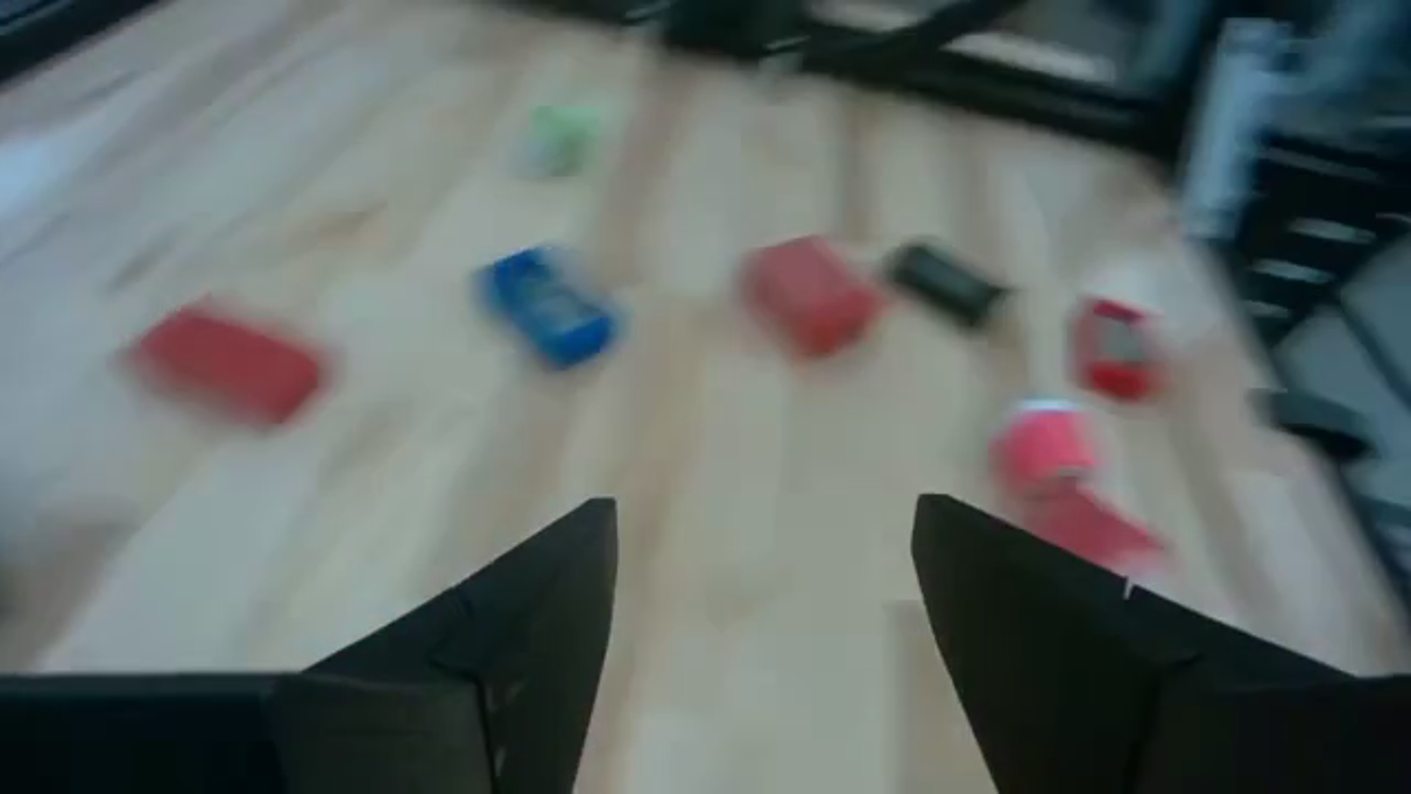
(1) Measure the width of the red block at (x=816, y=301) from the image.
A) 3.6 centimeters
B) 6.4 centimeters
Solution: B) 6.4 centimeters
